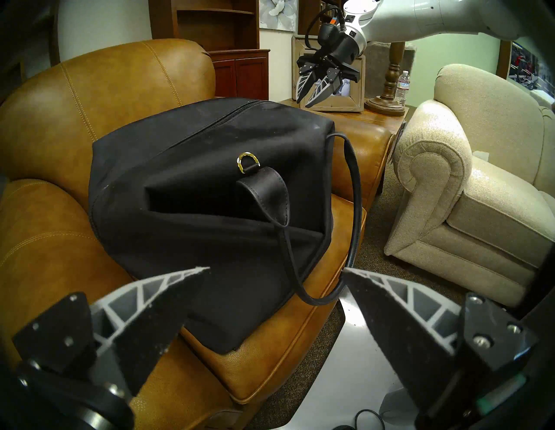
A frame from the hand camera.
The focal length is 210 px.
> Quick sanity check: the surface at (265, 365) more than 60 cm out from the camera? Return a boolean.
False
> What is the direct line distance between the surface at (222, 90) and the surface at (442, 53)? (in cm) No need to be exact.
That's roughly 289 cm.
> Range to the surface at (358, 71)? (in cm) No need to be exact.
Looks like 38 cm.
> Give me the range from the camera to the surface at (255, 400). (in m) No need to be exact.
0.28 m, roughly.
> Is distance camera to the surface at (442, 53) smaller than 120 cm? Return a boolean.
False
